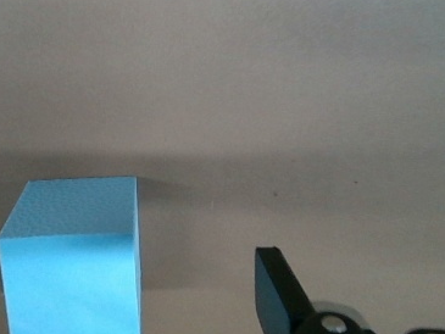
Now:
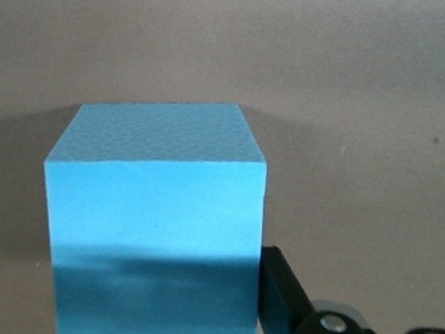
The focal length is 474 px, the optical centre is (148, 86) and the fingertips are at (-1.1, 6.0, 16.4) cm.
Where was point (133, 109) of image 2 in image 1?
[61, 185]
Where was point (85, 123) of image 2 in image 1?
[27, 202]
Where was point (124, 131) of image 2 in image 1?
[52, 205]
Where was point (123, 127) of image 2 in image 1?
[51, 204]
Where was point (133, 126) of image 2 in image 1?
[59, 201]
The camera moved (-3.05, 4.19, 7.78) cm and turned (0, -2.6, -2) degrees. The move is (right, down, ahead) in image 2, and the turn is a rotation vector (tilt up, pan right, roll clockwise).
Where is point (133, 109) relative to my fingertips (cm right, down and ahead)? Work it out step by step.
Same point in image 1: (61, 185)
Lens distortion: small
Without the rotation = (61, 185) rotated by (0, 2.6, 2) degrees = (80, 182)
Parallax in y = 182 - 109 = 73 px
Pixels from centre = 182 - 86 = 96 px
Depth = (focal length · move down - pixels from centre · move ahead) / parallax = (474 · 4.19 - 96 · 7.78) / 73 = (1986.06 - 746.88) / 73 = 1239.18 / 73 = 17.0 cm
Right of the camera = (x - centre x) · depth / focal length = (133 - 148) · 17.0 / 474 = -0.5 cm
Down from the camera = (y - centre y) · depth / focal length = (109 - 86) · 17.0 / 474 = 0.8 cm
Offset = (right, down, depth) - fingertips = (-0.5, 0.8, 17.0) - (-1.1, 6.0, 16.4) = (0.6, -5.2, 0.6) cm
Is that point where the fingertips would close? no
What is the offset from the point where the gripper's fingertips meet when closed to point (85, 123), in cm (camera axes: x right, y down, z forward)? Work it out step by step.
Same point in image 1: (27, 202)
Lens distortion: small
Without the rotation = (27, 202) rotated by (0, 2.6, 2) degrees = (46, 197)
Parallax in y = 197 - 123 = 74 px
Pixels from centre = 197 - 86 = 111 px
Depth = (focal length · move down - pixels from centre · move ahead) / parallax = (474 · 4.19 - 111 · 7.78) / 74 = (1986.06 - 863.58) / 74 = 1122.48 / 74 = 15.2 cm
Right of the camera = (x - centre x) · depth / focal length = (85 - 148) · 15.2 / 474 = -2.0 cm
Down from the camera = (y - centre y) · depth / focal length = (123 - 86) · 15.2 / 474 = 1.2 cm
Offset = (right, down, depth) - fingertips = (-2.0, 1.2, 15.2) - (-1.1, 6.0, 16.4) = (-0.9, -4.8, -1.2) cm
Is that point where the fingertips would close? no
